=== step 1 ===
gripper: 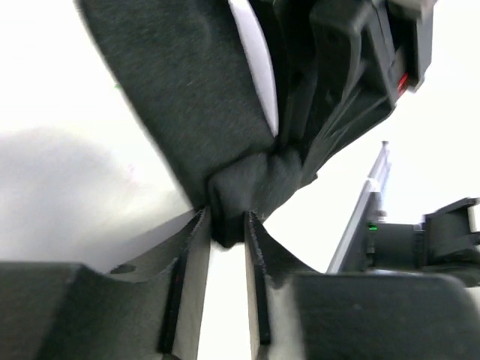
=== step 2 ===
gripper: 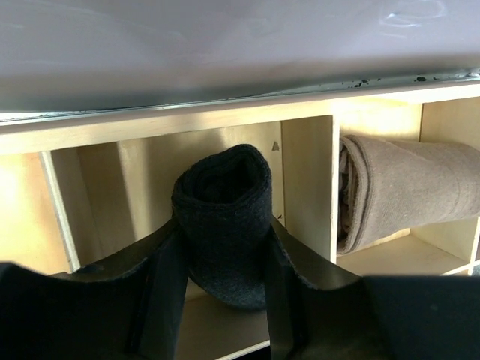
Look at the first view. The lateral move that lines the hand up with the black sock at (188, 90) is 0.8 in left.
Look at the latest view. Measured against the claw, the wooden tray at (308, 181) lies right.
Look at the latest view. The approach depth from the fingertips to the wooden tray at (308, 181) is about 0.6 in.
